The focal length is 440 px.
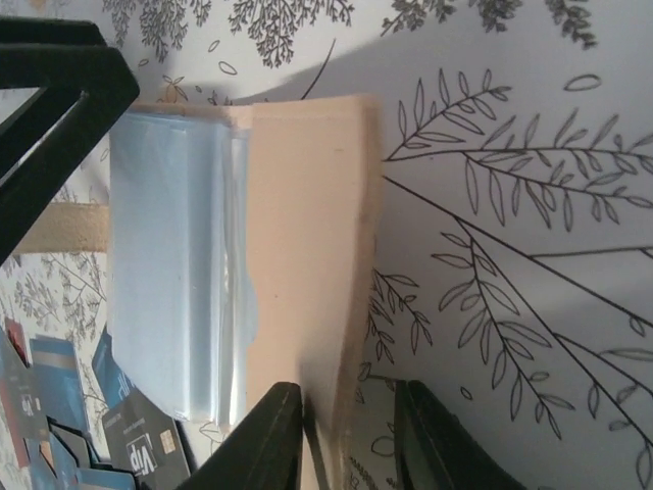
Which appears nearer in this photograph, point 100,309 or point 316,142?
point 316,142

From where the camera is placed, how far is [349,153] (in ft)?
0.306

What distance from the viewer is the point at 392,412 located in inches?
3.94

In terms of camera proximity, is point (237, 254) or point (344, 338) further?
point (237, 254)

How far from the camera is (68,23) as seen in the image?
164 mm

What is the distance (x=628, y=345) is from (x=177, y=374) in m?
0.129

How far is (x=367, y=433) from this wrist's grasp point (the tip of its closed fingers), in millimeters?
16

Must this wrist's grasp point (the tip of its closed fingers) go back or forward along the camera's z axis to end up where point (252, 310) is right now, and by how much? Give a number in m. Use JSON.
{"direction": "forward", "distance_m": 0.029}

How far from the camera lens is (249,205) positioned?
119mm

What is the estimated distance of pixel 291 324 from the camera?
0.111 metres

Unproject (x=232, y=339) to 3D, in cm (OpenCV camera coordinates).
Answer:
(-2.9, 2.9, 13.5)

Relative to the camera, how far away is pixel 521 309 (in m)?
0.076

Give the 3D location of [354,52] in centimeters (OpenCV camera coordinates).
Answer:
(0.6, -4.2, 9.5)

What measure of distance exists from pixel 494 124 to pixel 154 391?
0.141 metres

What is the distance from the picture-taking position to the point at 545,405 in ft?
0.247

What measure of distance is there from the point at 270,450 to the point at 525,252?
5.3 cm

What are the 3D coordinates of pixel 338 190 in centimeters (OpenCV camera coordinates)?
(0.3, -1.2, 9.6)

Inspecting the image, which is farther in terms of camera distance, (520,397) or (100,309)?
(100,309)

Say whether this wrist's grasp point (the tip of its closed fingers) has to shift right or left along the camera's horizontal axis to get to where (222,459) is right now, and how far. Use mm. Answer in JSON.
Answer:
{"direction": "left", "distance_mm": 21}

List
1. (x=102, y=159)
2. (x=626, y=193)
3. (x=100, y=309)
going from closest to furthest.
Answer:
(x=626, y=193)
(x=102, y=159)
(x=100, y=309)

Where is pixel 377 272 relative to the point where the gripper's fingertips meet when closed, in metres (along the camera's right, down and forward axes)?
(0.005, -0.029, 0.003)

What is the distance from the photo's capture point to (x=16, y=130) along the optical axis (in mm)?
172

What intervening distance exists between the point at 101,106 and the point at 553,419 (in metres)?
0.142

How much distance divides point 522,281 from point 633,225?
0.063ft

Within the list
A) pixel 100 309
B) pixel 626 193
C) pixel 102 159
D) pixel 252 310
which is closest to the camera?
pixel 626 193

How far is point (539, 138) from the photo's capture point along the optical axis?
0.233 feet
